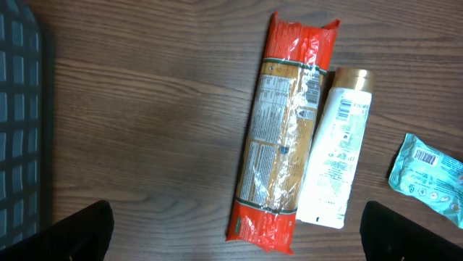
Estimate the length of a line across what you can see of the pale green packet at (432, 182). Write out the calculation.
Physical span ≈ 7.1 cm
Edges: (422, 201), (449, 156)
Apparent span = √((449 − 422)² + (201 − 156)²) = 52 px
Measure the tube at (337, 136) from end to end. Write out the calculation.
Physical span ≈ 21.0 cm
Edges: (318, 224), (353, 69)
Apparent span = √((353 − 318)² + (224 − 69)²) = 159 px
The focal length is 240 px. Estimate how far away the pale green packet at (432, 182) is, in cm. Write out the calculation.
Distance = focal length × physical span ÷ apparent span = 240 × 7.1 ÷ 52 = 32.8 cm
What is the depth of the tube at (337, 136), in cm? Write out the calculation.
Distance = focal length × physical span ÷ apparent span = 240 × 21.0 ÷ 159 = 31.7 cm
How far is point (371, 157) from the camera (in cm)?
33.4
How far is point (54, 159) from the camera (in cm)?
31.2
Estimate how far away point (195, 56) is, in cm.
30.9
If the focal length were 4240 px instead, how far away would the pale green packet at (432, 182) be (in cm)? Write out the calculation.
Distance = focal length × physical span ÷ apparent span = 4240 × 7.1 ÷ 52 = 578.9 cm
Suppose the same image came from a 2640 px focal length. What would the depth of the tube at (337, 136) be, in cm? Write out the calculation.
Distance = focal length × physical span ÷ apparent span = 2640 × 21.0 ÷ 159 = 348.7 cm
